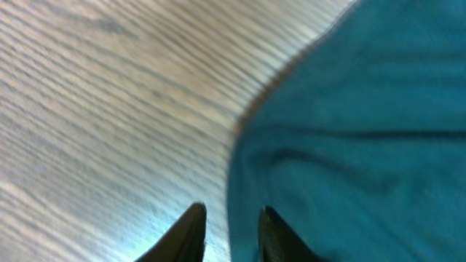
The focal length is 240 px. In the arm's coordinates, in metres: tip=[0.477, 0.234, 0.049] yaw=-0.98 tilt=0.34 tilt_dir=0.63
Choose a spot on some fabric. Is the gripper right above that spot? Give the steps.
Fabric: pixel (348, 157)
Going straight down, the gripper lands at: (233, 177)
Offset right in the picture: about 0.068 m
Offset up in the picture: about 0.013 m
Picture right, in the arm's axes = (cos(yaw), sin(yaw)) = (cos(-0.98), sin(-0.98)) = (0.557, -0.830)
Picture up, in the arm's axes = (-sin(yaw), cos(yaw)) = (0.830, 0.557)
Move = offset right * picture right + offset up * picture up = 0.068 * (0.557, -0.830) + 0.013 * (0.830, 0.557) = (0.049, -0.049) m
New position = tip + move = (0.477, 0.234) + (0.049, -0.049) = (0.526, 0.185) m
Distance to move = sqrt(0.049^2 + (-0.049)^2) = 0.069 m
Lined up (within 0.02 m)? 0.069 >= 0.02, so no
